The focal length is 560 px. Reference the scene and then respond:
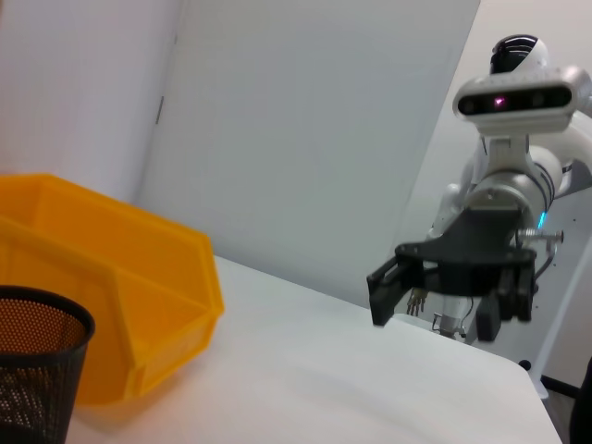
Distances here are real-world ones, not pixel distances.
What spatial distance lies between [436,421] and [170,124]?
0.57 metres

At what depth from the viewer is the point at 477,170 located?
204.1 cm

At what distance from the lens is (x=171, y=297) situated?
51.1 centimetres

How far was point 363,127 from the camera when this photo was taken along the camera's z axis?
0.81 metres

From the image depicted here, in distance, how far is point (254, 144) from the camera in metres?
0.85

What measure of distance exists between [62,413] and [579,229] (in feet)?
6.45

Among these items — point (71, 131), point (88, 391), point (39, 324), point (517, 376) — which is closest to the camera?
point (39, 324)

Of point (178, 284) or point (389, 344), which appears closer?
point (178, 284)

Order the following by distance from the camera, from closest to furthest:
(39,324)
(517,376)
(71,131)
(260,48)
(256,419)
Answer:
(39,324), (256,419), (71,131), (517,376), (260,48)

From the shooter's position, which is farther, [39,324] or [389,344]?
[389,344]

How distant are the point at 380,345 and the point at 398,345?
3.1 centimetres

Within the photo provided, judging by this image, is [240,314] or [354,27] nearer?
[240,314]

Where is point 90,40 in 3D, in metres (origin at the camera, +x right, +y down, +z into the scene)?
(-0.215, -0.199, 0.614)

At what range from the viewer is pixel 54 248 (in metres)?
0.39

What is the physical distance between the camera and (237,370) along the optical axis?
0.54m

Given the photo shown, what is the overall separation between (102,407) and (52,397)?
0.13m

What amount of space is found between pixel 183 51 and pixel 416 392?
580mm

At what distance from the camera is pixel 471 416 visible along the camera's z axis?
0.59 meters

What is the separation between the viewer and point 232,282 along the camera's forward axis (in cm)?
76.3

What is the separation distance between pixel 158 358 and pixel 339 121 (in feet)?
1.65

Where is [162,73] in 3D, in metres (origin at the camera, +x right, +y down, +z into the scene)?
(-0.189, -0.224, 0.841)

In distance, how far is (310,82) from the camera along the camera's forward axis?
816mm

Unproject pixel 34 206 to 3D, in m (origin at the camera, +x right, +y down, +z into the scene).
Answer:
(-0.245, -0.017, 0.547)
